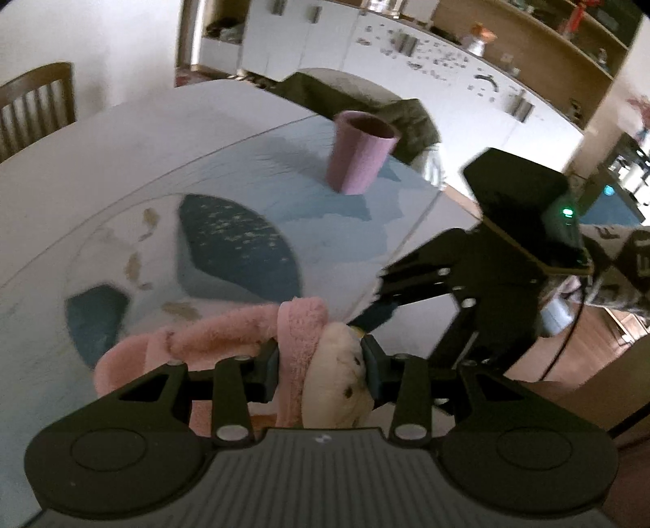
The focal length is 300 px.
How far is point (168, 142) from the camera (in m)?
0.40
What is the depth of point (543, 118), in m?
1.28
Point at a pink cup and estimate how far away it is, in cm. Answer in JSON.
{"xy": [360, 152], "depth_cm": 35.8}
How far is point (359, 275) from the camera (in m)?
0.34
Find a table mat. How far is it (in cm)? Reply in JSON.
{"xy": [333, 227], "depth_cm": 37.3}
